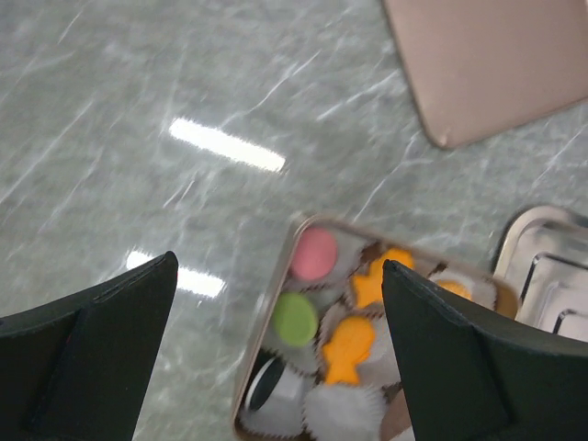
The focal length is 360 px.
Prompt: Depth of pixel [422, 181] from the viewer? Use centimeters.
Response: Roughly 31.8 centimeters.

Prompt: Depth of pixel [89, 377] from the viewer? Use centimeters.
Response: Roughly 8.7 centimeters.

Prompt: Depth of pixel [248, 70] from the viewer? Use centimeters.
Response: Roughly 29.9 centimeters.

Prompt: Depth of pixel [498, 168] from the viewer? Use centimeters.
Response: Roughly 32.3 centimeters.

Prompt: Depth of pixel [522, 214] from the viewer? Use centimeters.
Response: Roughly 31.9 centimeters.

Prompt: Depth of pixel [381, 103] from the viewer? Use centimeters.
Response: Roughly 31.0 centimeters.

